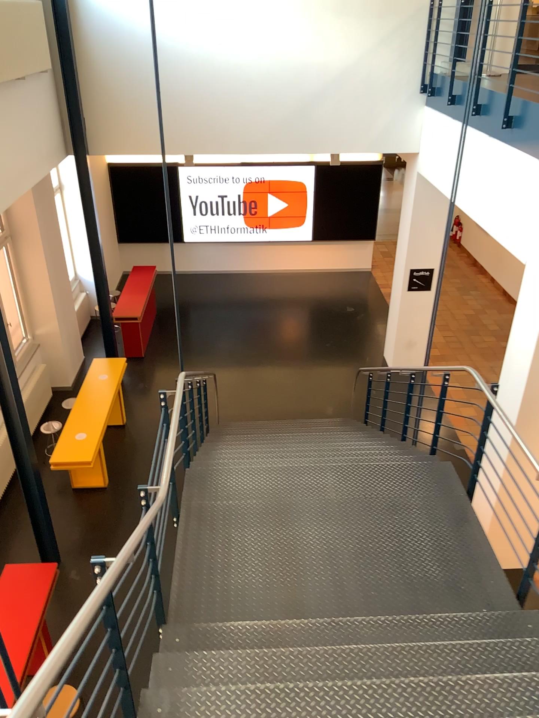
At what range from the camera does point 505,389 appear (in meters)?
3.72

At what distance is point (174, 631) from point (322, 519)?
4.63 feet

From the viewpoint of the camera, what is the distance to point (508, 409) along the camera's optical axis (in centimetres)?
365

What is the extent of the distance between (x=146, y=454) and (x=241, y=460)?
4.58ft

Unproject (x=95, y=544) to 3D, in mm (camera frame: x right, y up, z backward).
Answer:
(-695, -776, -2396)

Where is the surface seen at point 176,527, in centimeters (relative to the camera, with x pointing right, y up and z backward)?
(-64, -124, -419)

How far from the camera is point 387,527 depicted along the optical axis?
13.8 ft

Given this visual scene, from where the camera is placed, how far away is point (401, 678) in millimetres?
2770

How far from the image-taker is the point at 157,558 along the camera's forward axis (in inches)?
132

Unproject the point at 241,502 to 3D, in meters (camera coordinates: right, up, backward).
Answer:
(-0.20, -1.12, -4.43)

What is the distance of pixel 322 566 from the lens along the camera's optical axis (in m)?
3.88

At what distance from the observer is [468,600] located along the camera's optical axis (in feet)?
11.8

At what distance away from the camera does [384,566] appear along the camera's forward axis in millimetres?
3887

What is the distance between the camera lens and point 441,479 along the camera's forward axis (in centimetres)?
464

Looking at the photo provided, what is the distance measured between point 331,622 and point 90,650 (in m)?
1.68

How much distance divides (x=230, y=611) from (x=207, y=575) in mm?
340
